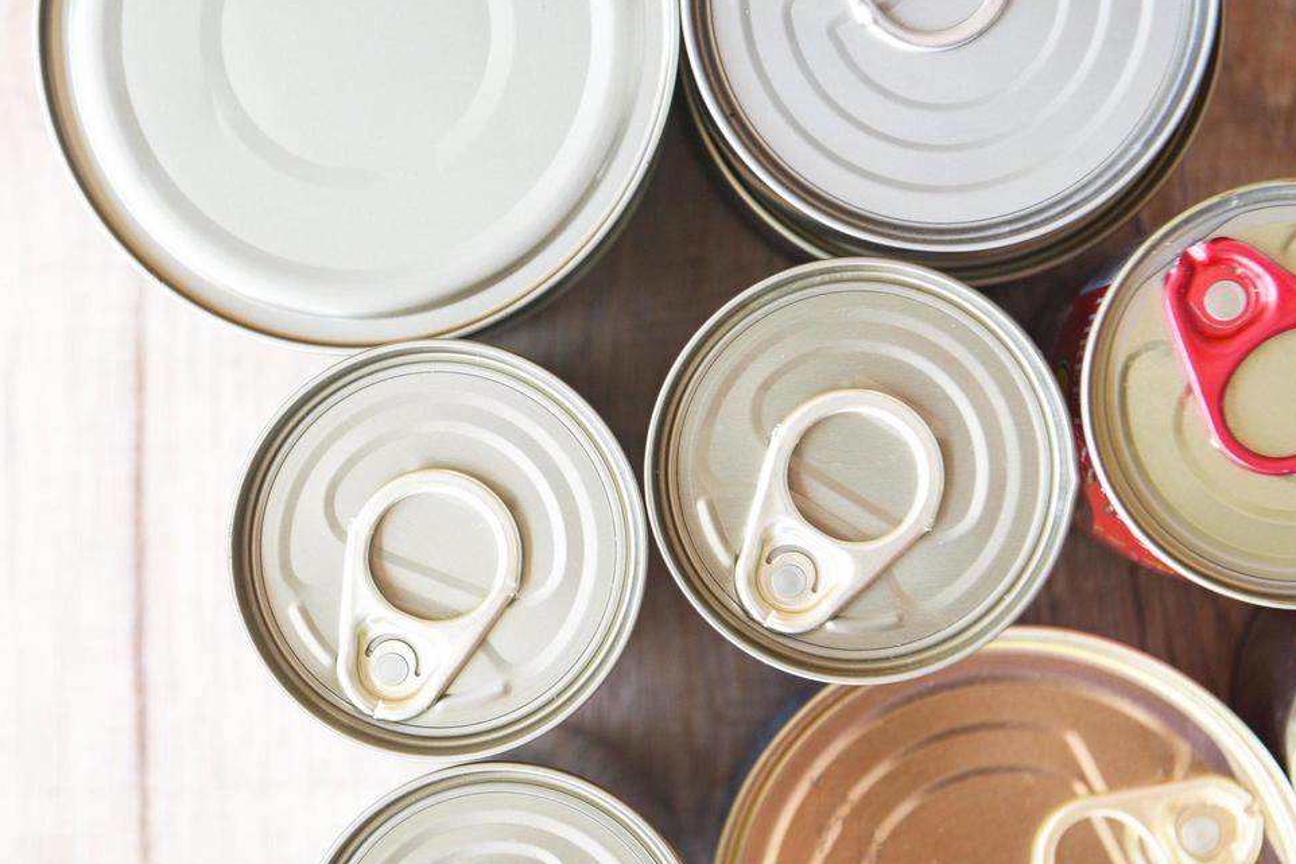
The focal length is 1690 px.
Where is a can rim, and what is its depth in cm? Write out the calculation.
Position in the image: (1051, 503)
Edges: (648, 463), (1075, 475)
Span in the image = √((1075 − 648)² + (475 − 463)²) = 427 px
True span ≈ 5.4 cm
Depth = focal length × true span / span in the image = 1690 × 5.4 / 427 = 21.4 cm
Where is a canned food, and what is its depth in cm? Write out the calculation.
Position in the image: (860, 471)
Edges: (645, 487), (1068, 454)
Span in the image = √((1068 − 645)² + (487 − 454)²) = 424 px
True span ≈ 5.5 cm
Depth = focal length × true span / span in the image = 1690 × 5.5 / 424 = 21.9 cm
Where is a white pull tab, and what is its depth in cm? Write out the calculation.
Position in the image: (403, 639)
Edges: (373, 716), (468, 477)
Span in the image = √((468 − 373)² + (716 − 477)²) = 257 px
True span ≈ 3.4 cm
Depth = focal length × true span / span in the image = 1690 × 3.4 / 257 = 22.4 cm
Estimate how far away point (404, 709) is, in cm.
22.0
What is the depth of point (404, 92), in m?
0.227
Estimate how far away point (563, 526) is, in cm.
22.5
